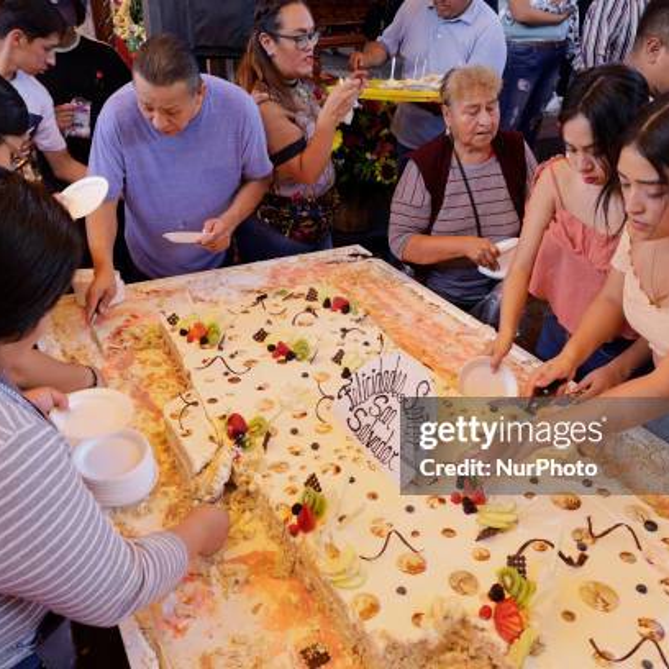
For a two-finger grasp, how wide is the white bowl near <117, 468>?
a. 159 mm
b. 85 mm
a. 159 mm
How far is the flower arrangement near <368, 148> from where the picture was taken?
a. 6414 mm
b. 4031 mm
b. 4031 mm
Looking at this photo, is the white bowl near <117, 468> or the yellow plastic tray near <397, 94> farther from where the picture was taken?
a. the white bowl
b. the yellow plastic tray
b. the yellow plastic tray
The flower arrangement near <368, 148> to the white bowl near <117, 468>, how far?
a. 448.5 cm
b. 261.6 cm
b. 261.6 cm
